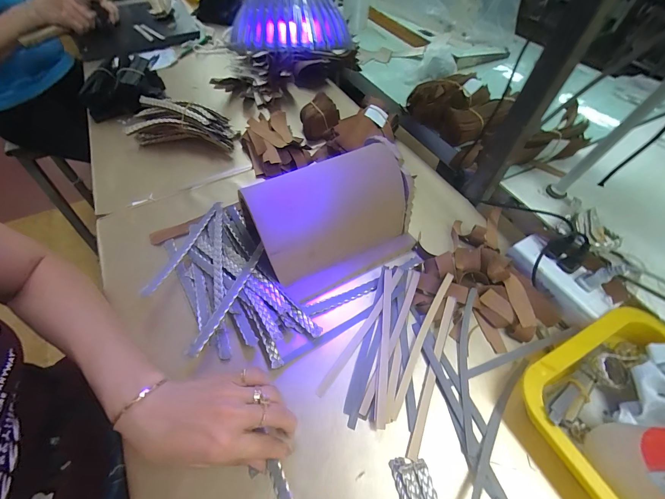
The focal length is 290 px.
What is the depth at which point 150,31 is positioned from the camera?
29.61 inches

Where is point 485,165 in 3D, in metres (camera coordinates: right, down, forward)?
(0.220, -0.122, 0.415)

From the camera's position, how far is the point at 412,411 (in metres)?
0.296

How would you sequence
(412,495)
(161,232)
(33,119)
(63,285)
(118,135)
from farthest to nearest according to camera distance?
1. (33,119)
2. (118,135)
3. (161,232)
4. (63,285)
5. (412,495)

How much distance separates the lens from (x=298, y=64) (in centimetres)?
62.9

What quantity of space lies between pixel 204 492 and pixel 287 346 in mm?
141

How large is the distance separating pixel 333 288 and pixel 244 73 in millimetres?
556

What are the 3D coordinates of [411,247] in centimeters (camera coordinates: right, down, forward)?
(11.1, -0.3, 40.6)

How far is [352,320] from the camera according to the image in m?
0.351

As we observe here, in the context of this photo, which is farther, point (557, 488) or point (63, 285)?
point (63, 285)

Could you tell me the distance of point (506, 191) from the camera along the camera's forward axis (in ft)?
1.426

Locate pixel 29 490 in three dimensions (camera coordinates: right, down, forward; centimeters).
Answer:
(-27.3, 21.7, 26.0)

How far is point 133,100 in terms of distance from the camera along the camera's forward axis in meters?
0.556

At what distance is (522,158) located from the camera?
0.436 meters

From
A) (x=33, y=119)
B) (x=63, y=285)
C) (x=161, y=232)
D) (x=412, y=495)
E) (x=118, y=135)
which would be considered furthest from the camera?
(x=33, y=119)

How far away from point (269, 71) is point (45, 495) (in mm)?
705

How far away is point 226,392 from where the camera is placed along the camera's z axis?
247 mm

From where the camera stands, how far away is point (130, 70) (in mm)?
585

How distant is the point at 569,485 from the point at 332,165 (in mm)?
401

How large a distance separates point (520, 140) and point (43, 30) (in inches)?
40.09

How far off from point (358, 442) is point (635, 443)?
0.229 metres

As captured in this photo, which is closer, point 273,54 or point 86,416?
point 86,416

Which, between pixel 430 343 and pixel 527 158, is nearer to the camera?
pixel 430 343
